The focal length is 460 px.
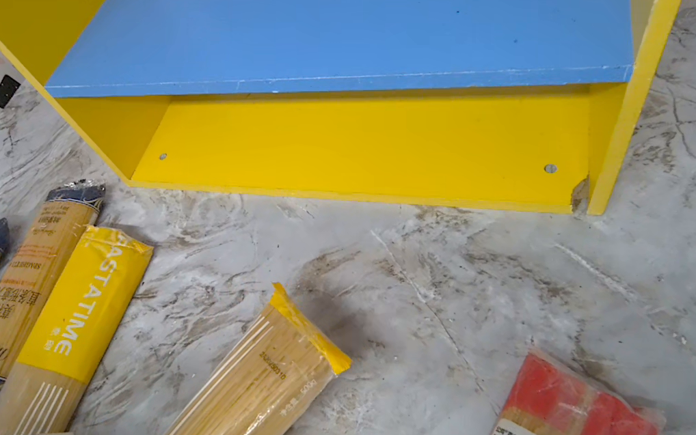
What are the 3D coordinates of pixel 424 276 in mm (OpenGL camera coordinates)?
(65, -49, -399)

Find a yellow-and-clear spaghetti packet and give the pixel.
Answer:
[246,409]

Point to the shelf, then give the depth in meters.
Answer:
(360, 153), 0.480 meters

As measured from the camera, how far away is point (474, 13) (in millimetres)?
344

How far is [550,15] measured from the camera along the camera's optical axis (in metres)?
0.325

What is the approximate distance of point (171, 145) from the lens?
557 mm

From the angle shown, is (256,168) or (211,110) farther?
(211,110)

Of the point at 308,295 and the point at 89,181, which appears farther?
the point at 89,181

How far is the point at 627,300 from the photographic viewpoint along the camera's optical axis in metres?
0.350

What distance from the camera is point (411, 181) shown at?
44.6cm

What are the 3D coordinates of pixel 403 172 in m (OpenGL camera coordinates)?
(0.053, 0.040, -0.453)

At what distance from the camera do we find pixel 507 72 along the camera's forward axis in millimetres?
307

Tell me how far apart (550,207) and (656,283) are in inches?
3.69

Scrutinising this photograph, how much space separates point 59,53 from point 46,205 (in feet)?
0.563

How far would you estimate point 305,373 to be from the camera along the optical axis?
1.007 feet

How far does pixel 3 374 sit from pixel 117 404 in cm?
12.6

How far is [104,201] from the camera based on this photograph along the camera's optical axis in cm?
54.9

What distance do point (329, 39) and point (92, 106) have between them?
11.28 inches
